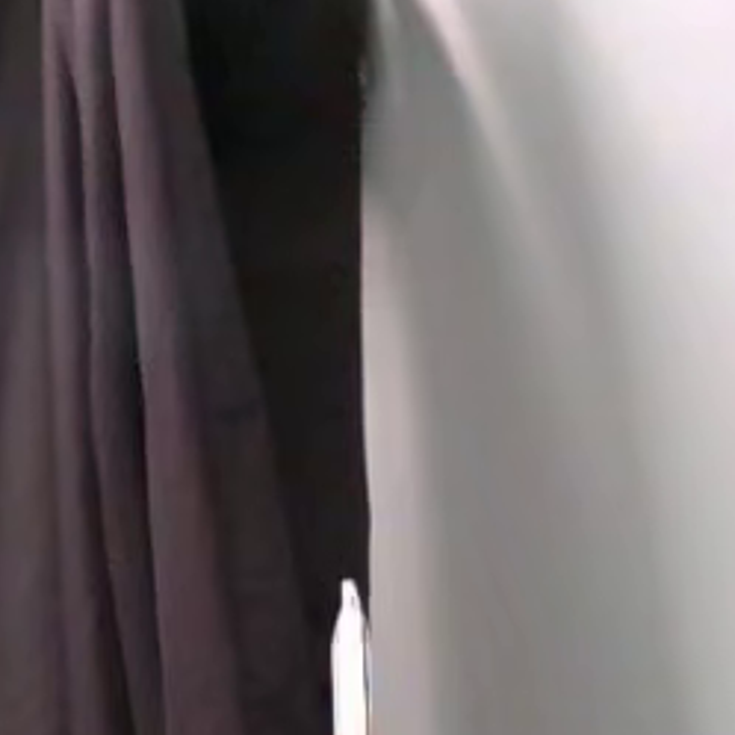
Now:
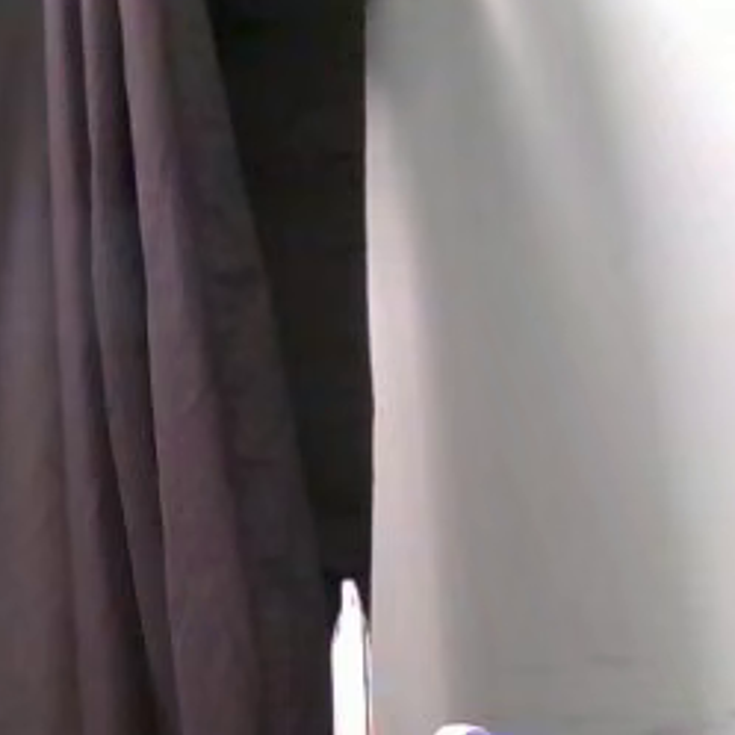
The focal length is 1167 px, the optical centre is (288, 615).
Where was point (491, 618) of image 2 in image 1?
[487, 733]
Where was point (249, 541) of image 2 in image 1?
[246, 675]
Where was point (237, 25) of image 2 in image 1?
[235, 144]
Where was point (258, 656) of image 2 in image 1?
out of view
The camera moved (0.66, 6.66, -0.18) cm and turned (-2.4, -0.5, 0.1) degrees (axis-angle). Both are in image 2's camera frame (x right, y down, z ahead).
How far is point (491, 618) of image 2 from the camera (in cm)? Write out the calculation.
In image 1: (487, 733)
Lens distortion: small
Corrected for the turn = (487, 733) rotated by (2.4, 0.5, -0.1) degrees = (497, 684)
Shift in y = 684 − 618 = 66 px
Pixels from centre = 684 − 615 = 69 px
Depth = (focal length × move down − pixels from centre × move ahead) / shift = (1167 × 6.66 − 69 × (-0.18)) / 66 = (7772.22 − (-12.42)) / 66 = 7784.64 / 66 = 117.9 cm
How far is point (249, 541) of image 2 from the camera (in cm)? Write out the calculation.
In image 1: (246, 675)
Lens distortion: small
Corrected for the turn = (246, 675) rotated by (2.4, 0.5, -0.1) degrees = (256, 626)
Shift in y = 626 − 541 = 85 px
Pixels from centre = 626 − 615 = 11 px
Depth = (focal length × move down − pixels from centre × move ahead) / shift = (1167 × 6.66 − 11 × (-0.18)) / 85 = (7772.22 − (-1.98)) / 85 = 7774.2 / 85 = 91.5 cm
